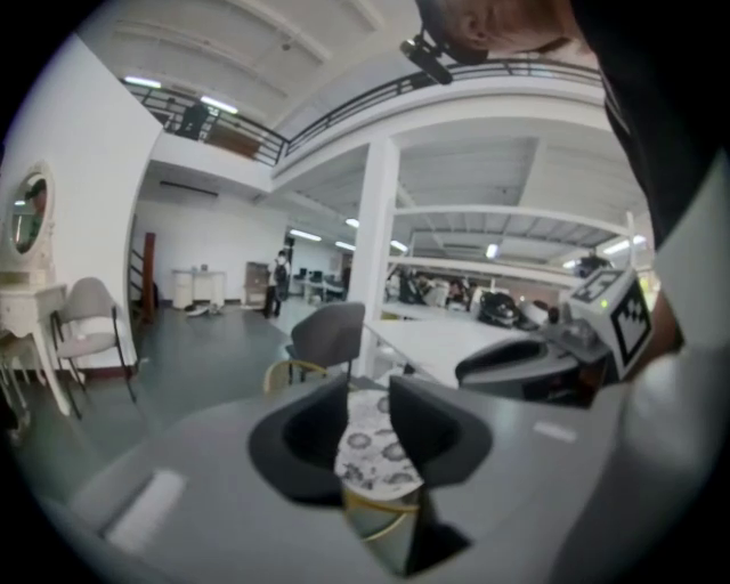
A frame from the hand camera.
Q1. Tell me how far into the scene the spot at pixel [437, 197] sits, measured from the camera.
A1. approximately 9.0 ft

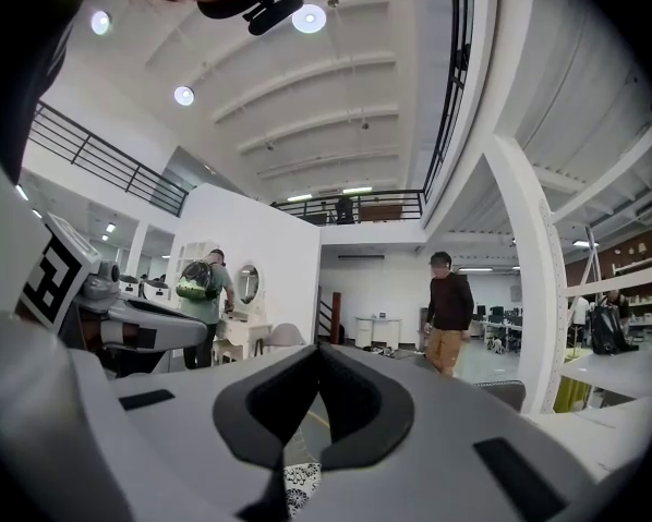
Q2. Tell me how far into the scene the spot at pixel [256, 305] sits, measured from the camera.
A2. approximately 6.7 ft

